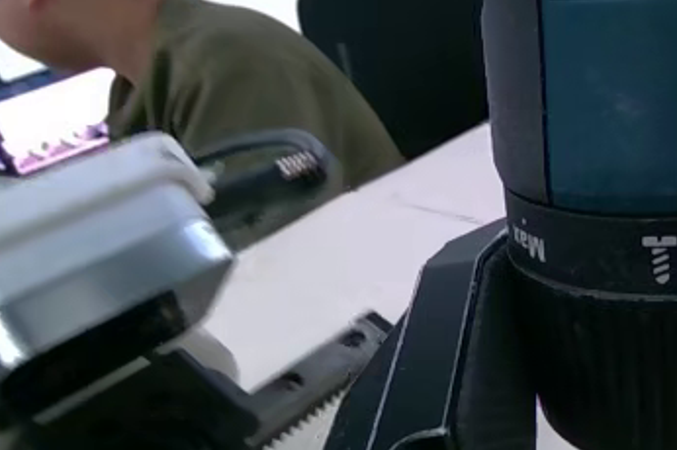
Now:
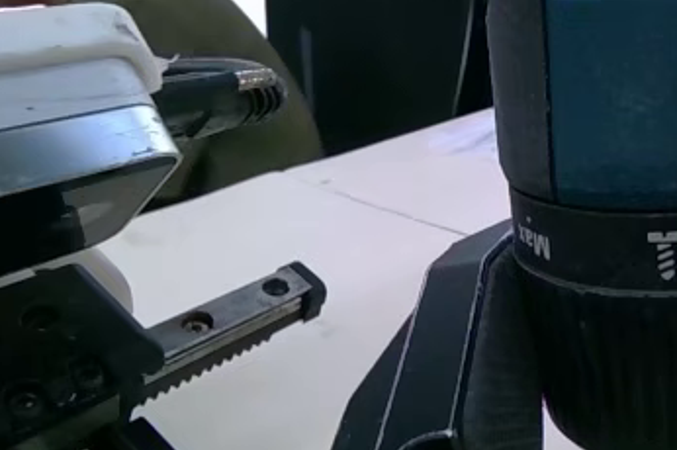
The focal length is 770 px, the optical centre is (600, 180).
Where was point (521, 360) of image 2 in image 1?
on the gripper
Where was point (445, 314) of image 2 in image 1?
on the gripper
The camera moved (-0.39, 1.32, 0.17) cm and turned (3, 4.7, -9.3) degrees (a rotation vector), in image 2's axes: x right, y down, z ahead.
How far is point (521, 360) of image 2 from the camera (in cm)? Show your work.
Same point in image 1: it moves with the camera, so can't triangulate
Depth ≈ 8.3 cm
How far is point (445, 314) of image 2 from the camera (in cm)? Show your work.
Same point in image 1: it moves with the camera, so can't triangulate
Depth ≈ 7.6 cm
